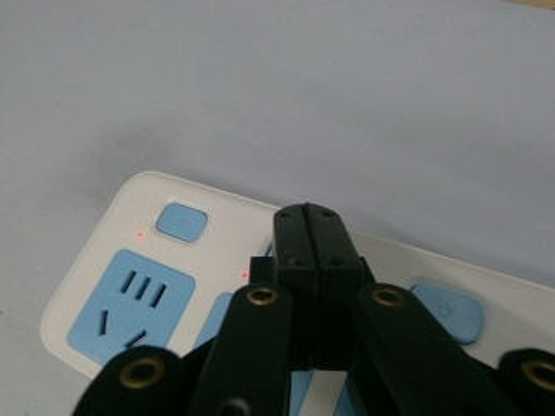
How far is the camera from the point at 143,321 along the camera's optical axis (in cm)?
11.3

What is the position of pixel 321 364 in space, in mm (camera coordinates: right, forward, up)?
(9, 78, -32)

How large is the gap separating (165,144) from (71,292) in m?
0.084

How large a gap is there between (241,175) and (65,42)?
176mm

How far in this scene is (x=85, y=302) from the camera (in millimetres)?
121

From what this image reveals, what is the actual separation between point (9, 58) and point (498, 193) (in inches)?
11.96

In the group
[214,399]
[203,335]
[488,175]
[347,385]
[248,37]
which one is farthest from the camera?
[248,37]

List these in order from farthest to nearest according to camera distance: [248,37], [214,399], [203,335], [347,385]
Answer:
1. [248,37]
2. [203,335]
3. [347,385]
4. [214,399]

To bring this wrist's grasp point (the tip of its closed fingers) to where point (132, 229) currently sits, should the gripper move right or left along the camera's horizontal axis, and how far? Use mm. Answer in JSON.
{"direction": "left", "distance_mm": 55}

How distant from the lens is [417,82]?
6.45 inches

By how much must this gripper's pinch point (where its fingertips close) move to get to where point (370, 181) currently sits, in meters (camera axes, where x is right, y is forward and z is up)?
(0.031, 0.036, 0.017)

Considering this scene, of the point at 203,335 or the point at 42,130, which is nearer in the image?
the point at 203,335

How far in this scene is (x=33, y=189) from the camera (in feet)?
0.623

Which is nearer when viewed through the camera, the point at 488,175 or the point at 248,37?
the point at 488,175

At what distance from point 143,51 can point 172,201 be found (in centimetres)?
13.3

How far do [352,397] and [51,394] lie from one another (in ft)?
0.414

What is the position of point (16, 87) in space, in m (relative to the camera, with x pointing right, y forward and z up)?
(-0.167, 0.234, 0.077)

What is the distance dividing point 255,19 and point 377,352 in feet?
0.638

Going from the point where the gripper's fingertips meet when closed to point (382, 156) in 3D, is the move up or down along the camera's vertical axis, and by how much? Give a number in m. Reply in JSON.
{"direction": "up", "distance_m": 0.027}

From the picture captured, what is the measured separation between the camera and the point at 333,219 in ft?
0.308

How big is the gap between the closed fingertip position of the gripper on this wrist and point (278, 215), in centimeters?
0.6

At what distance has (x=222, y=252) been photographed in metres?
0.118

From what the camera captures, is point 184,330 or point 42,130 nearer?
point 184,330

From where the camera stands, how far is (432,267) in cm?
10.3

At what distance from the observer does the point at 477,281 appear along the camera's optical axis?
9.9 cm

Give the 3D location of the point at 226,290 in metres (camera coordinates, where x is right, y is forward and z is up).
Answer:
(-0.015, 0.112, -0.024)

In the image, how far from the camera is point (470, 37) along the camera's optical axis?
0.168 m
